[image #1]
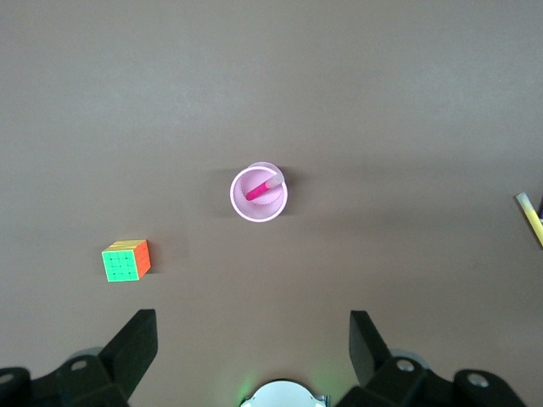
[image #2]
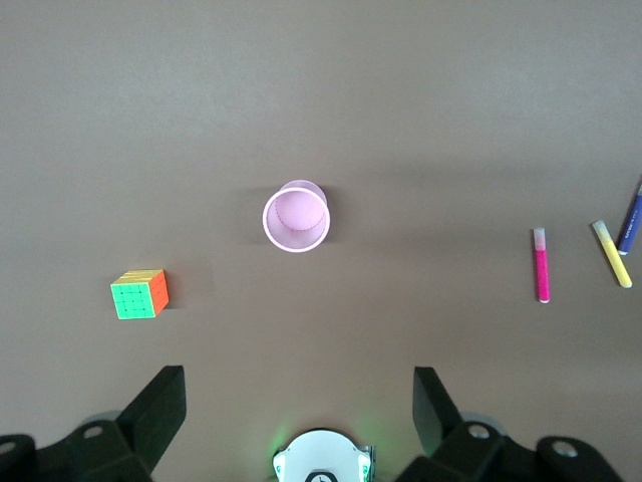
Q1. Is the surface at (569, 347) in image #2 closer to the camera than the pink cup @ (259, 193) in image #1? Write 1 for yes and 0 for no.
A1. 0

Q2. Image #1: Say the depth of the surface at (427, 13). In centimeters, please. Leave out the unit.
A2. 53.5

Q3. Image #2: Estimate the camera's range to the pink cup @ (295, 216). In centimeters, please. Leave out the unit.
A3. 60.5

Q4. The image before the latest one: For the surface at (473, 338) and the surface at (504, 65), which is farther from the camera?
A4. surface at (473, 338)

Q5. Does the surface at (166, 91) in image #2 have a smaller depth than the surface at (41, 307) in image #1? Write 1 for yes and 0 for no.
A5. 1

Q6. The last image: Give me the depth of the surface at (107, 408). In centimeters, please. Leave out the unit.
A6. 72.9

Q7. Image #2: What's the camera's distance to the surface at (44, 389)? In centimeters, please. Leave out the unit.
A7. 71.7

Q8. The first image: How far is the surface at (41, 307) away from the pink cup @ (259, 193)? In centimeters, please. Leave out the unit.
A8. 52.7

